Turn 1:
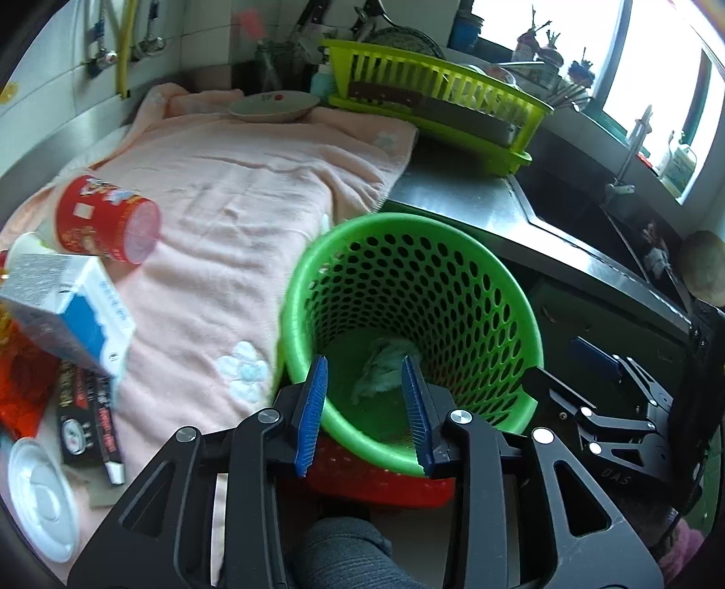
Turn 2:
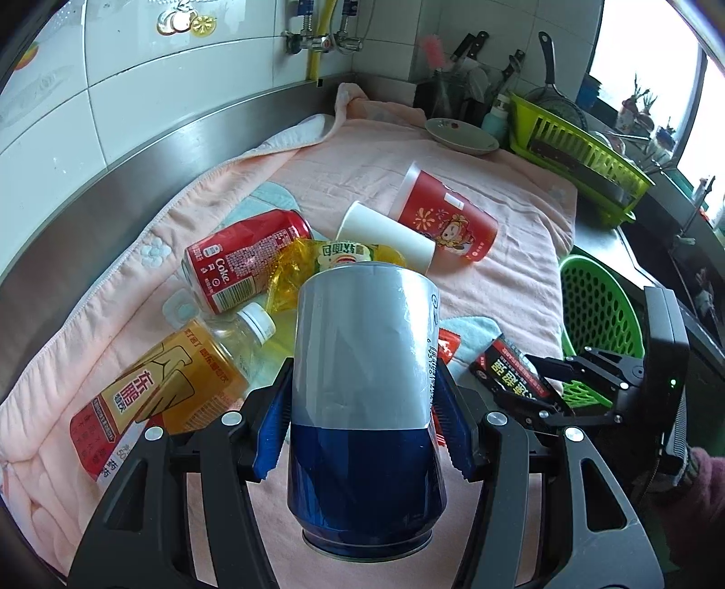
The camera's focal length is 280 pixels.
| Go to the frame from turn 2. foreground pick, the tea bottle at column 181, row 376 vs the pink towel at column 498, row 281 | tea bottle |
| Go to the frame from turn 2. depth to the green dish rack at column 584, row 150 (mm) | 414 |
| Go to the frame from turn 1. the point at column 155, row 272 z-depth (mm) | 185 |
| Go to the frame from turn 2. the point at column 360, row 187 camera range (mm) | 381 |
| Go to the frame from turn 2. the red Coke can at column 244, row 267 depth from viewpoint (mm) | 203 |
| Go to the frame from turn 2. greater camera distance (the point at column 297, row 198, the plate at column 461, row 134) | plate at column 461, row 134 |
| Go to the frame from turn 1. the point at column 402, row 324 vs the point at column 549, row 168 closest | point at column 402, row 324 |
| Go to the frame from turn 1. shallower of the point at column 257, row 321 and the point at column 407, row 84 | point at column 257, row 321 |
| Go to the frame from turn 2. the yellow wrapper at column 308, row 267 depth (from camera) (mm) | 201 |
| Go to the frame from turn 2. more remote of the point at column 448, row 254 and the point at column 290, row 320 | point at column 448, row 254 |
